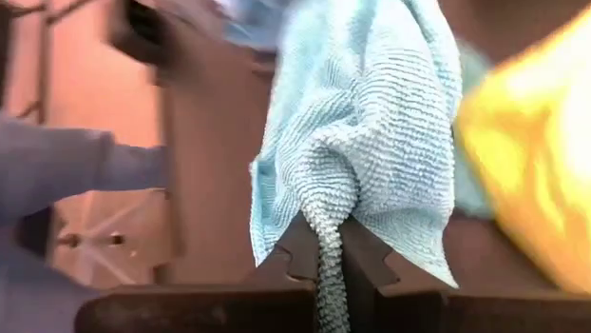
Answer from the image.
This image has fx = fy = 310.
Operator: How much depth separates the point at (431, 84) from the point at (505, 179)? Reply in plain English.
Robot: About 0.067 metres.
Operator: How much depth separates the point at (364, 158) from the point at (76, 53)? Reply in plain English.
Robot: About 1.693 metres.
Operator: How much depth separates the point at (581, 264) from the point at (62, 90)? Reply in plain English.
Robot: About 1.631 metres.
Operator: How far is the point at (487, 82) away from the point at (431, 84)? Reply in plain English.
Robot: Roughly 0.110 metres.
